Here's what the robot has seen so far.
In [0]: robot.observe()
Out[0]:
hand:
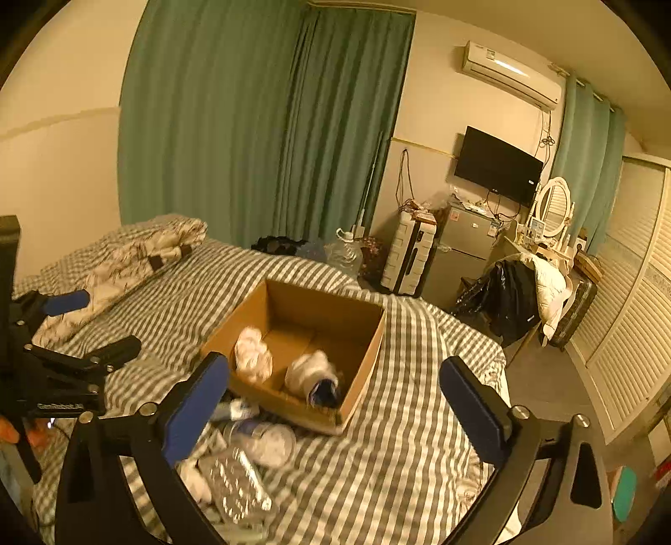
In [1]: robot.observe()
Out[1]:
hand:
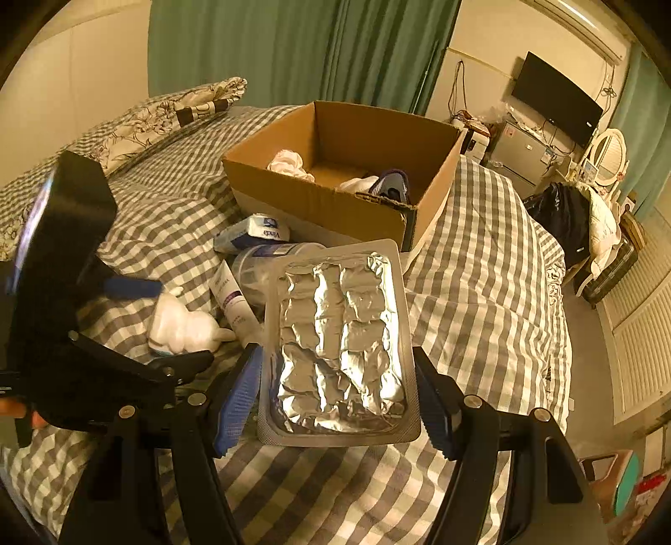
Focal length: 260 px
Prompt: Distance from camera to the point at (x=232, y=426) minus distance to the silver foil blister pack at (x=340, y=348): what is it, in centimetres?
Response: -3

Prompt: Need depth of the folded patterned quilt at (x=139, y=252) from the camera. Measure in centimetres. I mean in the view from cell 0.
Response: 55

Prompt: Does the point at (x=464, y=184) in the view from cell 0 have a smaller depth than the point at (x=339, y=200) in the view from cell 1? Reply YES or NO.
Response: NO

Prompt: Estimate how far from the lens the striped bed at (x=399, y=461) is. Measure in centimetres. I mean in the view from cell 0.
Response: 26

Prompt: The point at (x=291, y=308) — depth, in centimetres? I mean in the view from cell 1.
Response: 11

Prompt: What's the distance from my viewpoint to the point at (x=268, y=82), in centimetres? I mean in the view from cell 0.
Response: 146

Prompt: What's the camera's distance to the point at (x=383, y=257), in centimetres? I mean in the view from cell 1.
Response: 12

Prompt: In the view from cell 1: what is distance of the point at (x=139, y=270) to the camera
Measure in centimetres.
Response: 18

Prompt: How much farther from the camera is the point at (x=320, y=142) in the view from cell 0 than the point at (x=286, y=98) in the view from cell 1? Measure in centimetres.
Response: 54

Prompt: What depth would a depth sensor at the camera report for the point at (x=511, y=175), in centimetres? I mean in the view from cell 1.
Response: 134

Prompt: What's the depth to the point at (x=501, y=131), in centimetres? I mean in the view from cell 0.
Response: 151

